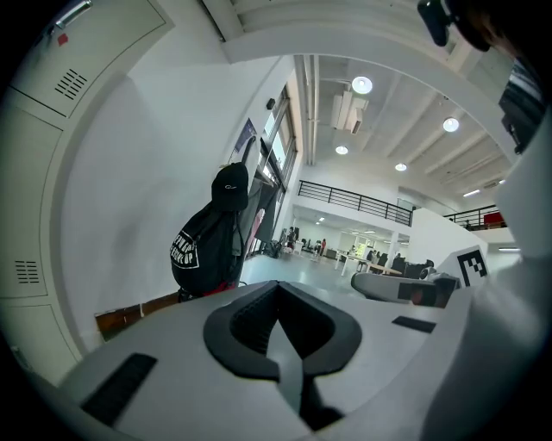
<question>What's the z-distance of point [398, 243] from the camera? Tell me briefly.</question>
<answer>The distance from the camera to point [398, 243] is 5.2 meters.</answer>
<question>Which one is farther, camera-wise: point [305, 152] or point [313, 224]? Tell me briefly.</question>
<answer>Out of point [305, 152] and point [313, 224], the one further from the camera is point [313, 224].</answer>
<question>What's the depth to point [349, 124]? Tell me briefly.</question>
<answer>The estimated depth of point [349, 124] from the camera is 3.9 meters.</answer>
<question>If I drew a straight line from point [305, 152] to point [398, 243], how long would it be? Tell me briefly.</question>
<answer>The straight-line distance between point [305, 152] and point [398, 243] is 6.6 meters.</answer>
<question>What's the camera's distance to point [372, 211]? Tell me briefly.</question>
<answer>Relative to the camera, point [372, 211] sits at a depth of 5.8 meters.</answer>
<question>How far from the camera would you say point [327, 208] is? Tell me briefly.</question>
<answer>The range from the camera to point [327, 208] is 6.3 meters.</answer>
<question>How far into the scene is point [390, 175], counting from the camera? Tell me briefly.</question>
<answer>The depth of point [390, 175] is 5.7 meters.</answer>
